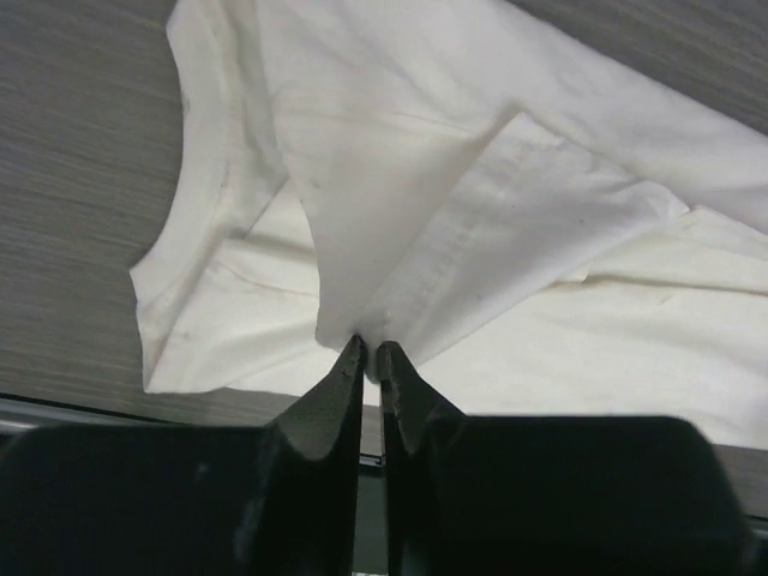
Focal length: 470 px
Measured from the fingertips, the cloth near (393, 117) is 159 mm away.
